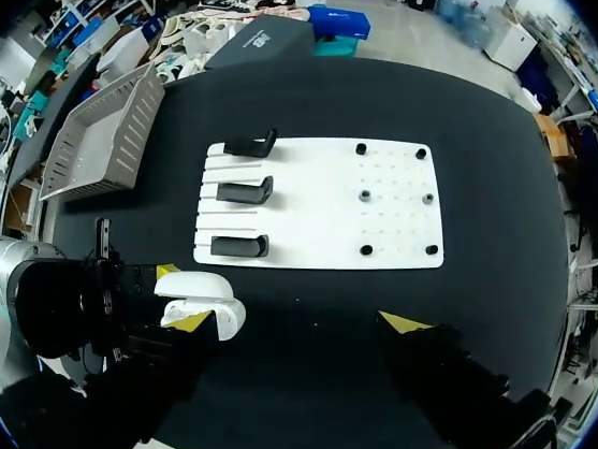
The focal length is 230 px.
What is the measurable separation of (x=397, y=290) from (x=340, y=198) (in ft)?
0.409

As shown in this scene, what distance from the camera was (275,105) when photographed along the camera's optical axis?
0.298m

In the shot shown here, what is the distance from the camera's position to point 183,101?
32.5 cm

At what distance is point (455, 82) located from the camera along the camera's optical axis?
11.33 inches

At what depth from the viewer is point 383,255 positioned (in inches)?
9.27

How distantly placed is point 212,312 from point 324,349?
0.173m

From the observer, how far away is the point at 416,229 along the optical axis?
0.776ft

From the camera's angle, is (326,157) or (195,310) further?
(326,157)

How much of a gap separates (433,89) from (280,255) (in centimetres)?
36.5

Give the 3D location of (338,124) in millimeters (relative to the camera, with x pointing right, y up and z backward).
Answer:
(54, 136, -282)

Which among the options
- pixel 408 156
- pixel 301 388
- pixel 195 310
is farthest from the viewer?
pixel 408 156

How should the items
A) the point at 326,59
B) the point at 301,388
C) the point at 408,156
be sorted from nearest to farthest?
1. the point at 301,388
2. the point at 408,156
3. the point at 326,59

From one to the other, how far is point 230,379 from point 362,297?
0.642 feet

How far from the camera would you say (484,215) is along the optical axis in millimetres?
238

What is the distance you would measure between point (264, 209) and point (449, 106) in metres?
0.339

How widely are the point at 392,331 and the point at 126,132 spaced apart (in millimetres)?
401

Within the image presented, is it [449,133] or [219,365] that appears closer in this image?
[219,365]

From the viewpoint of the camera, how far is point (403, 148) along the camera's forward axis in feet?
0.841

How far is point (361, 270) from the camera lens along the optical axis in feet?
0.795

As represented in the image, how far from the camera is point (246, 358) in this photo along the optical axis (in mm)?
233

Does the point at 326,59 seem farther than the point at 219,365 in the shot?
Yes

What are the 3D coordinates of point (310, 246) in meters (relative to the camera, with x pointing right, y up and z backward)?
(0.013, -0.024, -0.245)

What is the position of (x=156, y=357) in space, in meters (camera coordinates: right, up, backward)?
(-0.049, -0.045, -0.056)
